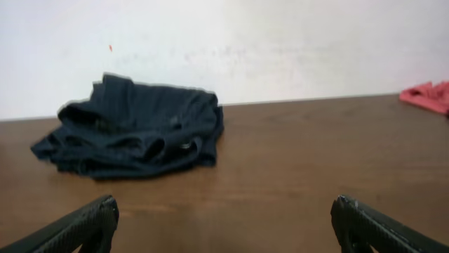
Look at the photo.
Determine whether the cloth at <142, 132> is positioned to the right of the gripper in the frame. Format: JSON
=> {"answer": false}
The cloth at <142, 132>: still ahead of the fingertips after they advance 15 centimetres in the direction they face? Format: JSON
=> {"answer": true}
